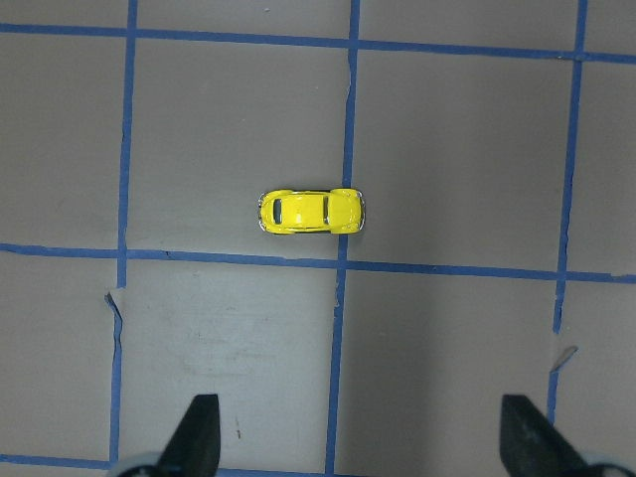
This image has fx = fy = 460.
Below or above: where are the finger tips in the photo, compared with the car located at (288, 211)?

Below.

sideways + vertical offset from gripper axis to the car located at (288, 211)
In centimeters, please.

Left: 4.6 centimeters, up: 5.4 centimeters.

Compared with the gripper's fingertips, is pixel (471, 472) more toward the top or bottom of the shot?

Bottom.

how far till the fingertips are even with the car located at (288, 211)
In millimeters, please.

Approximately 319 millimeters.

